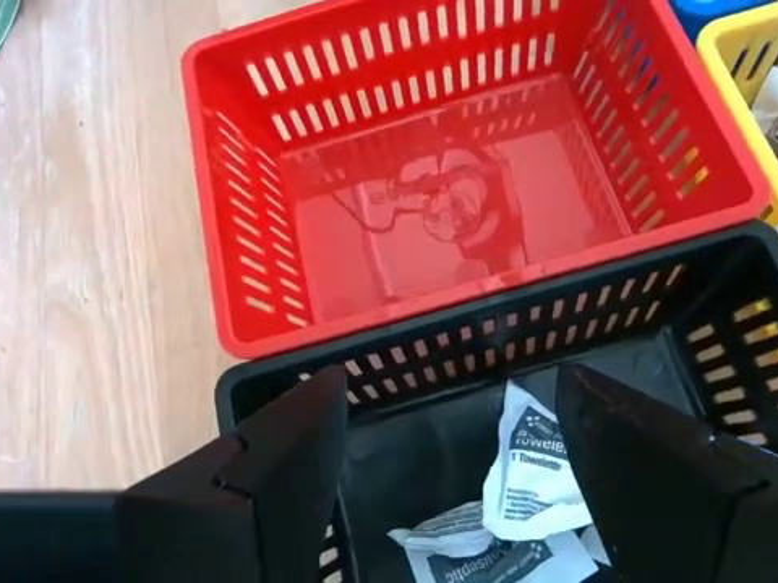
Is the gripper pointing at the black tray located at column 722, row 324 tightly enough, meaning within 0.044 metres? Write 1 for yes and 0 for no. 0
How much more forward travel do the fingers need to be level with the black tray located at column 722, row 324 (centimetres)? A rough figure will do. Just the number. 5
